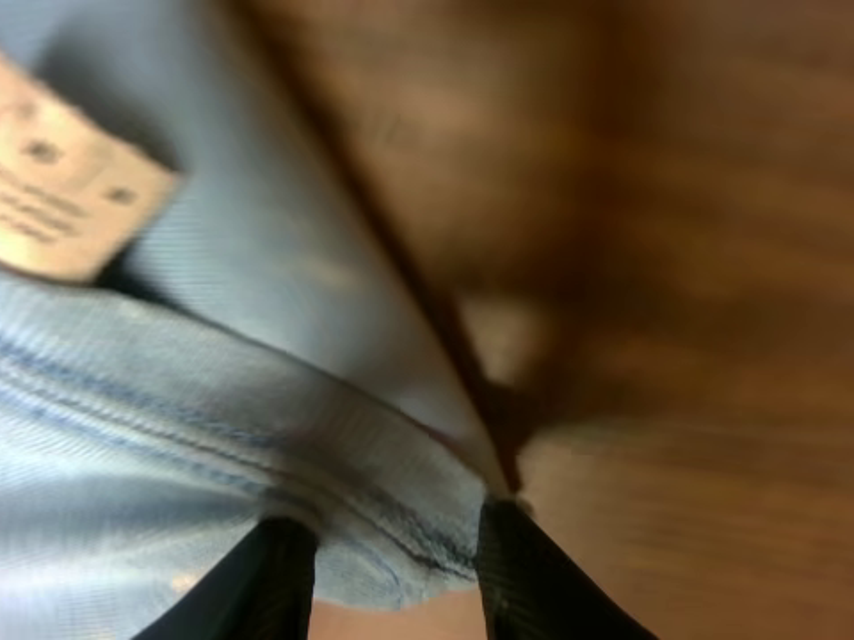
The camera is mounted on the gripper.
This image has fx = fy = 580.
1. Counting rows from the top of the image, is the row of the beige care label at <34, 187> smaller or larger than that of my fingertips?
smaller
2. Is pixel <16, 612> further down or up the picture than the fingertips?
down
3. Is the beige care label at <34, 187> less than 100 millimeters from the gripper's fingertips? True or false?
true
